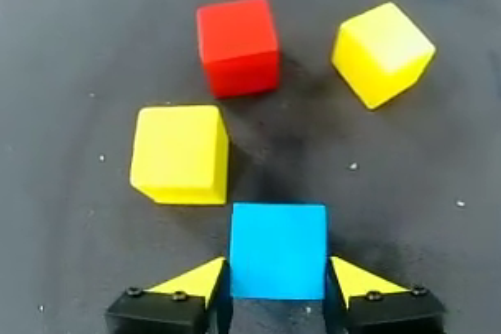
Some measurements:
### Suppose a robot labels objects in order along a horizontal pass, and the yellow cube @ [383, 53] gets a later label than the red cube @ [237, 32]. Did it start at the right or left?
left

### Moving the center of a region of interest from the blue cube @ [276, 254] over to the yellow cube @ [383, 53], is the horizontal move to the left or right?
right

